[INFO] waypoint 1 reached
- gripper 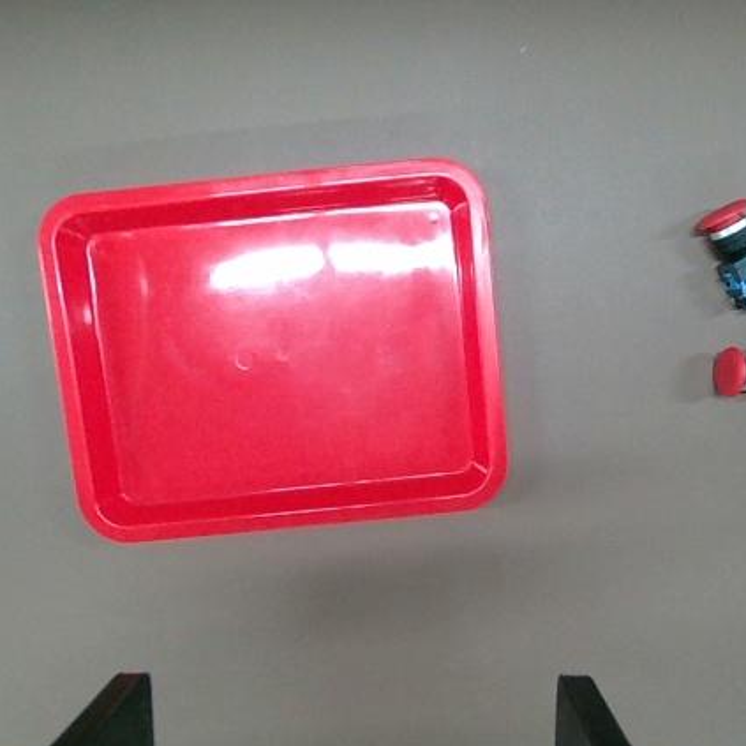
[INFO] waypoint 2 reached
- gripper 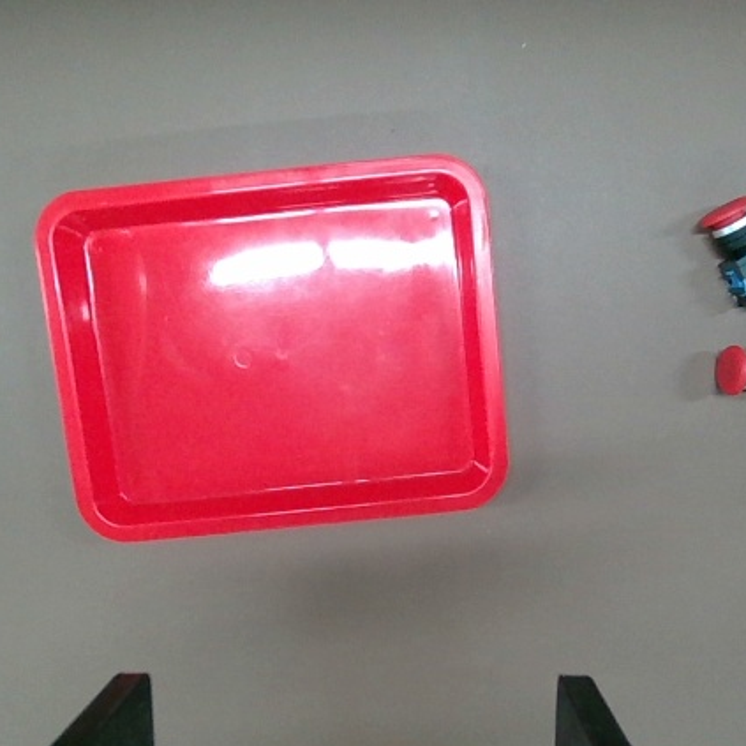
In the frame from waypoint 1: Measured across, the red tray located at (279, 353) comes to 330 mm.
